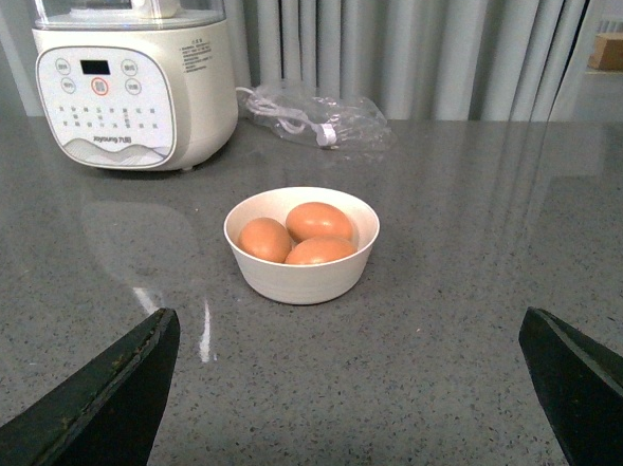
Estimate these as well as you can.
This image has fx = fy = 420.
### am i left of the round white bowl @ (301,274)
No

### What is the depth value of the round white bowl @ (301,274) in meters? Just the number.
0.284

